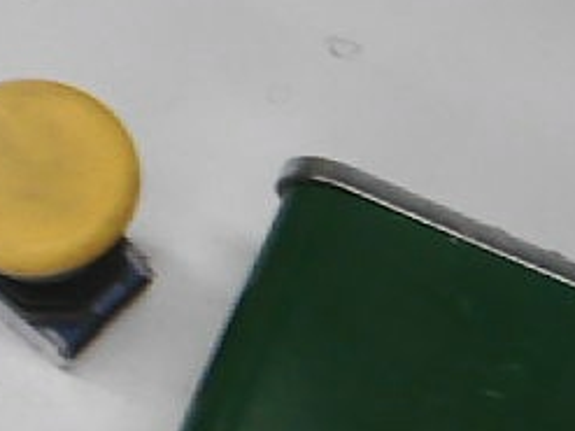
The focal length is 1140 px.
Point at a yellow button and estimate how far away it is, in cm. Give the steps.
Pixel: (31, 159)
Endpoints: (31, 80), (31, 278)
Apparent size = 278 - 80 = 198 px
True size ≈ 3.8 cm
Depth = focal length * true size / apparent size = 1140 * 3.8 / 198 = 21.9 cm
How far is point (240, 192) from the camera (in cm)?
29.5
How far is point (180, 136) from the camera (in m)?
0.30
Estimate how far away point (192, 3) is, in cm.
30.7
